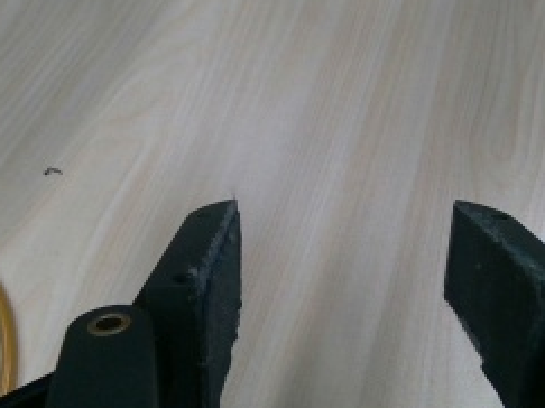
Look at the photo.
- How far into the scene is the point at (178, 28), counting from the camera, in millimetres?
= 271
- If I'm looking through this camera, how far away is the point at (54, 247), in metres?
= 0.210
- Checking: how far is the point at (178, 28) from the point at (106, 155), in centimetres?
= 8.7
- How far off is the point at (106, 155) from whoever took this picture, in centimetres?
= 23.2
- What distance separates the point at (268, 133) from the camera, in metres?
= 0.230
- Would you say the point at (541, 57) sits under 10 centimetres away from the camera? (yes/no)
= No
